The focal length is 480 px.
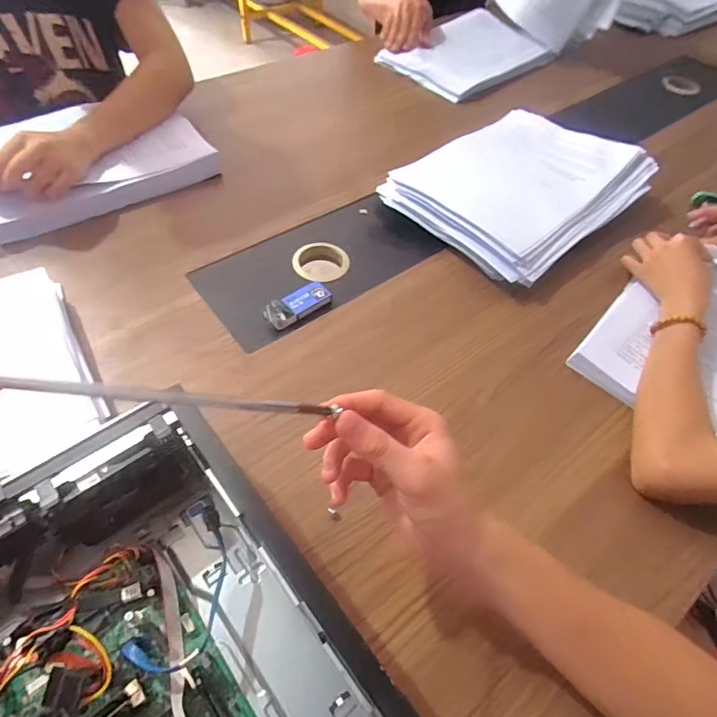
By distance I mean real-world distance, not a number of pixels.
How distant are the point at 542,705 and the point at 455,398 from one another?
10.38 inches

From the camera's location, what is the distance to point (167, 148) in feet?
2.317

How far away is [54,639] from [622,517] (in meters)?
0.463

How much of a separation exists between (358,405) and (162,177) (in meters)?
0.525

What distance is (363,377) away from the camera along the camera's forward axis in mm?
499

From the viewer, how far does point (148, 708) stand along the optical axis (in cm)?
32.3

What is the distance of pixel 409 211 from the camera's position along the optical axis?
65.5 centimetres

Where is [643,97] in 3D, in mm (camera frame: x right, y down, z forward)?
(679, -623, 1138)

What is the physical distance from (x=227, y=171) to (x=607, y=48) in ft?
3.541

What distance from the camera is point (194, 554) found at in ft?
1.266

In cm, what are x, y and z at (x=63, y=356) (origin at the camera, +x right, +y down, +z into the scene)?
(-27.8, -0.2, 45.0)

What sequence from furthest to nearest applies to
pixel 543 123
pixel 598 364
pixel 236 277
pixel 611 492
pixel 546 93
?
pixel 546 93, pixel 543 123, pixel 236 277, pixel 598 364, pixel 611 492

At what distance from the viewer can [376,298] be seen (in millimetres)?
566

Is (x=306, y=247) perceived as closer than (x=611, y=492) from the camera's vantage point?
No

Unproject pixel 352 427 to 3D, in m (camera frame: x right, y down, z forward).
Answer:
(-0.004, 0.041, 0.285)

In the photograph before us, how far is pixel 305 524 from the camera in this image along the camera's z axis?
1.354 feet

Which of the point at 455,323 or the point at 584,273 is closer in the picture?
the point at 455,323

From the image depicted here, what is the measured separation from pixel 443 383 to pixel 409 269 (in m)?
0.177

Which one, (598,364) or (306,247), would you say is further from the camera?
(306,247)

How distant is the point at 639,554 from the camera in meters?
0.443

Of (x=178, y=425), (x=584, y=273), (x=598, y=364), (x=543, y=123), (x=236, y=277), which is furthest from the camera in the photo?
(x=543, y=123)

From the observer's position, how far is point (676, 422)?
0.441 metres

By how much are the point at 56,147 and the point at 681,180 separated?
1.294 metres
